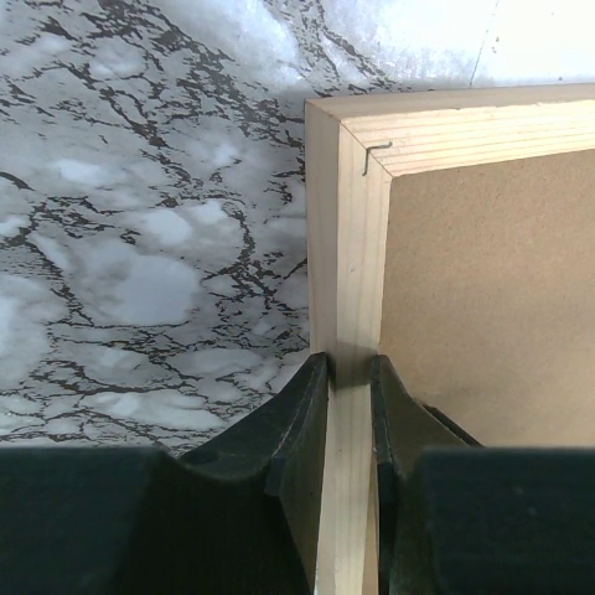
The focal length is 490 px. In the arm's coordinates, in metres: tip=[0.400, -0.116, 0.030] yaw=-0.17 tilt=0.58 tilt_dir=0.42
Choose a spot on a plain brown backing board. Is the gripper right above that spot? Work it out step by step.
Plain brown backing board: at (574, 294)
Spot straight below the gripper: (349, 365)
Offset right in the image ≈ 0.106 m
Offset up in the image ≈ -0.008 m, ignoring height (the point only appears above the landing spot because of the viewpoint)
Image right, in the arm's axes = (cos(yaw), sin(yaw)) = (cos(-0.17), sin(-0.17)) = (0.986, -0.169)
Image up, in the arm's axes = (-sin(yaw), cos(yaw)) = (0.169, 0.986)
Move = offset right × image right + offset up × image up = 0.106 × (0.986, -0.169) + (-0.008) × (0.169, 0.986) = (0.103, -0.026) m
New position = tip + move = (0.400, -0.116) + (0.103, -0.026) = (0.503, -0.142) m
Distance to move = √(0.103² + (-0.026)²) = 0.106 m
Lined up (within 0.02 m)? 0.106 ≥ 0.02, so no
